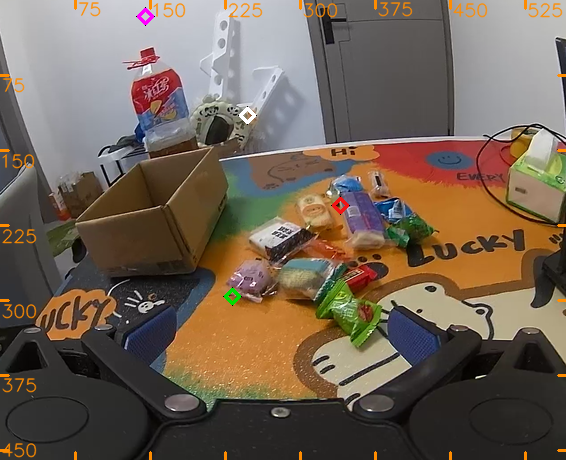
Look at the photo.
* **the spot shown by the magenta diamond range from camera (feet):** 5.7
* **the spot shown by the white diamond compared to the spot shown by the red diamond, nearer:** spot shown by the red diamond
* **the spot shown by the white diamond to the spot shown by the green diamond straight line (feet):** 5.3
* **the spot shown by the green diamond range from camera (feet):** 1.2
